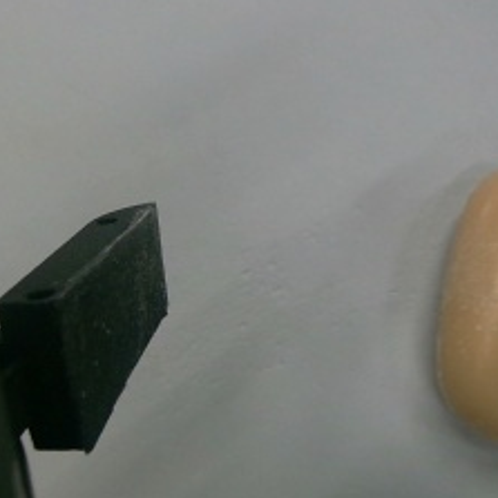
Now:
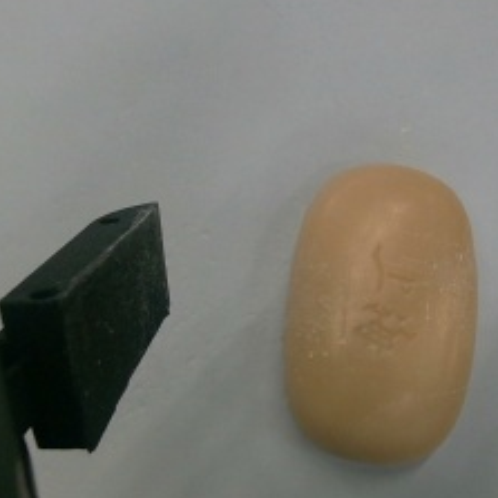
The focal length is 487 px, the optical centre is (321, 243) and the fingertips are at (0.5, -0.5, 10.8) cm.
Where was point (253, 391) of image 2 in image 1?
[393, 367]
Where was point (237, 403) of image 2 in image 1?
[376, 376]
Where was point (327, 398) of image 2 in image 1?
[491, 373]
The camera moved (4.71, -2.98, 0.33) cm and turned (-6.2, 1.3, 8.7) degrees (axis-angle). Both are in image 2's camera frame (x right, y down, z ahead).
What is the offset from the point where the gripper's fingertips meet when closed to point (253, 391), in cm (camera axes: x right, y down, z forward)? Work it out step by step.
Same point in image 1: (393, 367)
Lens distortion: small
Corrected for the turn = (393, 367) rotated by (6.2, -1.3, -8.7) degrees = (394, 301)
Shift in x = 394 - 253 = 141 px
Pixels from centre = 394 - 321 = 73 px
Depth = (focal length * move right - pixels from centre * move ahead) / shift = (487 * 4.71 - 73 * 0.33) / 141 = (2293.77 - 24.09) / 141 = 2269.68 / 141 = 16.1 cm
Right of the camera = (x - centre x) * depth / focal length = (253 - 321) * 16.1 / 487 = -2.2 cm
Down from the camera = (y - centre y) * depth / focal length = (391 - 243) * 16.1 / 487 = 4.9 cm
Offset = (right, down, depth) - fingertips = (-2.2, 4.9, 16.1) - (0.5, -0.5, 10.8) = (-2.7, 5.4, 5.3) cm
Is that point where the fingertips would close? no
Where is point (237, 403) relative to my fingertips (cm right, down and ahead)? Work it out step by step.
Same point in image 1: (376, 376)
Lens distortion: small
Corrected for the turn = (376, 376) rotated by (6.2, -1.3, -8.7) degrees = (379, 312)
Shift in x = 379 - 237 = 142 px
Pixels from centre = 379 - 321 = 58 px
Depth = (focal length * move right - pixels from centre * move ahead) / shift = (487 * 4.71 - 58 * 0.33) / 142 = (2293.77 - 19.14) / 142 = 2274.63 / 142 = 16.0 cm
Right of the camera = (x - centre x) * depth / focal length = (237 - 321) * 16.0 / 487 = -2.8 cm
Down from the camera = (y - centre y) * depth / focal length = (403 - 243) * 16.0 / 487 = 5.3 cm
Offset = (right, down, depth) - fingertips = (-2.8, 5.3, 16.0) - (0.5, -0.5, 10.8) = (-3.3, 5.8, 5.2) cm
Is that point where the fingertips would close? no
